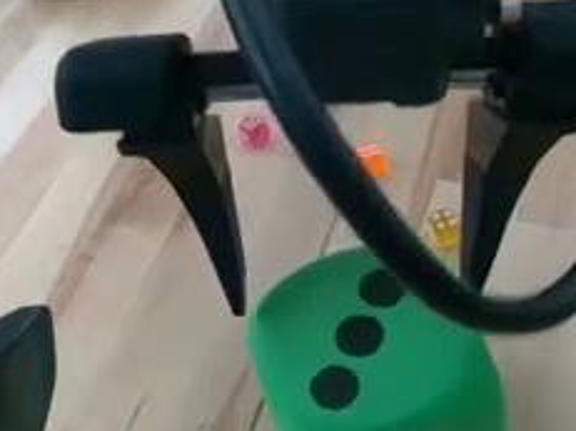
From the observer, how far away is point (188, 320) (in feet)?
1.32

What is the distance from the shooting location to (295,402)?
279mm

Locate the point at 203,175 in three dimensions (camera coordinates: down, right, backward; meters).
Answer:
(-0.013, -0.028, -0.269)

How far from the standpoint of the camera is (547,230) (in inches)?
15.83

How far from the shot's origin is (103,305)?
41.5 cm

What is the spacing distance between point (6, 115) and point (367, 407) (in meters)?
0.36

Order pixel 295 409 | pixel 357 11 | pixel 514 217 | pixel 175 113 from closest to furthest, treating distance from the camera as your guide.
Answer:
pixel 357 11
pixel 175 113
pixel 295 409
pixel 514 217

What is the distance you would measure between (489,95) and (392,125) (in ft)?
0.63

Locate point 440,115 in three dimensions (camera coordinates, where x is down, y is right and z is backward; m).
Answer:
(-0.057, 0.087, -0.464)

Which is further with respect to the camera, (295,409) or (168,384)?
(168,384)

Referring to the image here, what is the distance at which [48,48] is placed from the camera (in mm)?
571

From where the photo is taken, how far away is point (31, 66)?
0.56 meters

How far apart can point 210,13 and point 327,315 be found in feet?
1.08

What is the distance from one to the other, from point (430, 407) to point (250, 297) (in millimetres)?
153

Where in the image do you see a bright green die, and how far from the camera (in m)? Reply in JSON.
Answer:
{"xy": [375, 392], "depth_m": 0.274}

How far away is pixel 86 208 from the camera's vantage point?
0.46m

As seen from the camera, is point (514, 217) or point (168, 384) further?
point (514, 217)

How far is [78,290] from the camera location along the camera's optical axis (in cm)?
42.4
